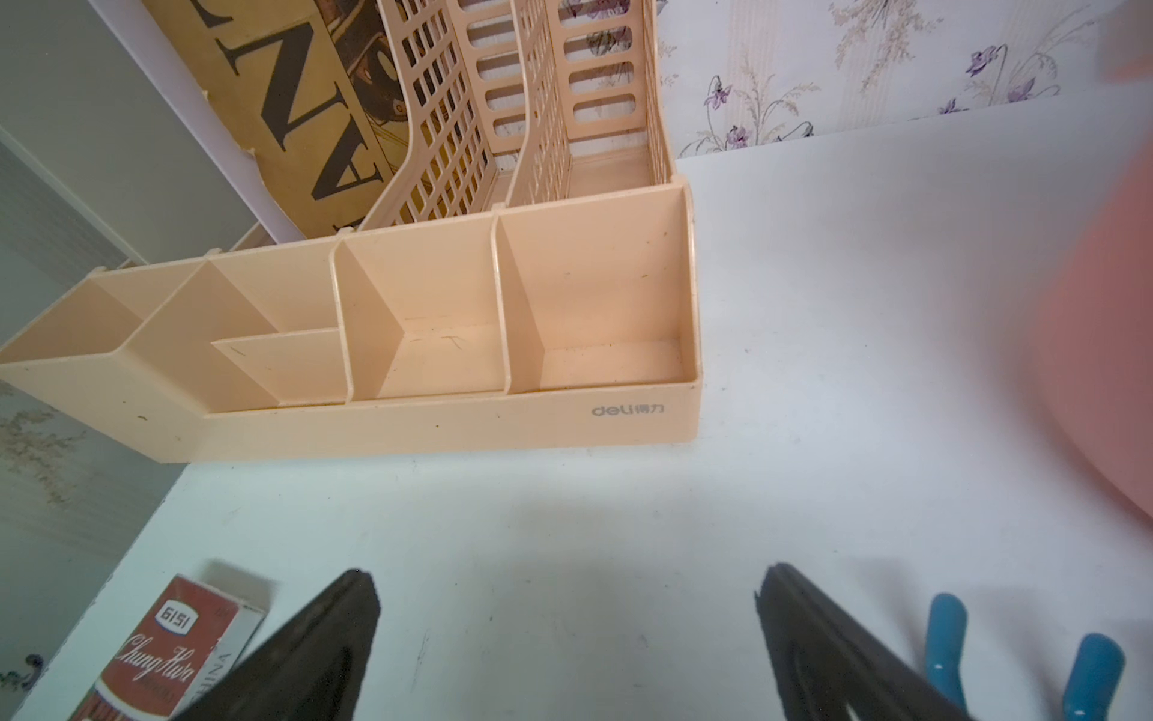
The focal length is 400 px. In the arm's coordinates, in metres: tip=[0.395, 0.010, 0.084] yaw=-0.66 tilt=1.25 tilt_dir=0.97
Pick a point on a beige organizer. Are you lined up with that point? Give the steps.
Beige organizer: at (502, 326)
Going straight down, the gripper lands at: (609, 653)
Gap right in the image ≈ -0.031 m
Gap up in the image ≈ 0.102 m
Image right, in the arm's axes = (cos(yaw), sin(yaw)) = (cos(-0.66), sin(-0.66)) = (0.790, -0.613)
Image up, in the arm's axes = (-sin(yaw), cos(yaw)) = (0.613, 0.790)
Move = gap right × image right + gap up × image up = -0.031 × (0.790, -0.613) + 0.102 × (0.613, 0.790) = (0.038, 0.100) m
Target = tip + move = (0.395, 0.010) + (0.038, 0.100) = (0.433, 0.110) m
Distance to move = √(0.038² + 0.100²) = 0.107 m
Lined up (within 0.02 m)? 0.107 ≥ 0.02, so no
